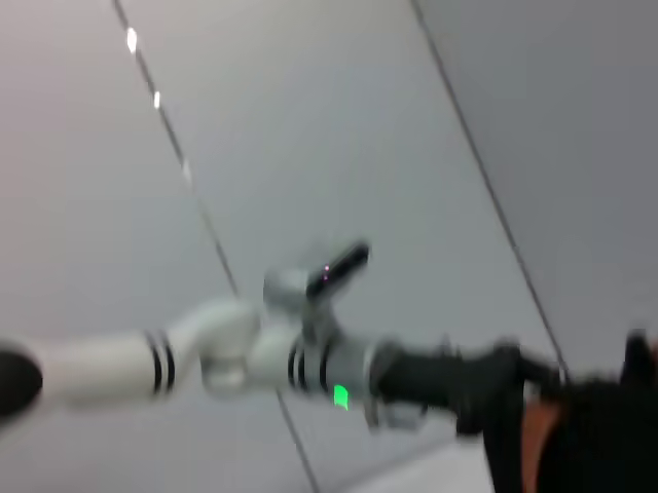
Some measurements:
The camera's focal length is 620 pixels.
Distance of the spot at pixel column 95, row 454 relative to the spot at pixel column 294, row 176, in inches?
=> 17.6 inches.
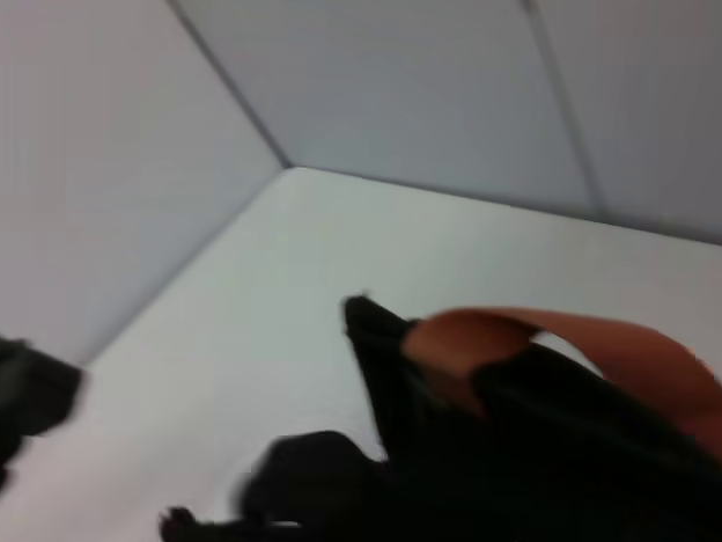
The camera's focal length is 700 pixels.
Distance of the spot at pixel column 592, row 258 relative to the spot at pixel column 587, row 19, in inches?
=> 6.5 inches.
